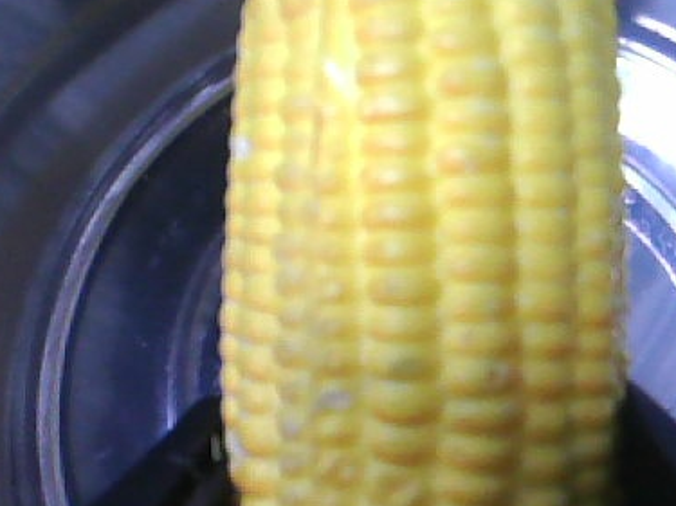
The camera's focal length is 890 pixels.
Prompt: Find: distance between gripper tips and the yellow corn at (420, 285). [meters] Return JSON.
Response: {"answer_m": 0.043}

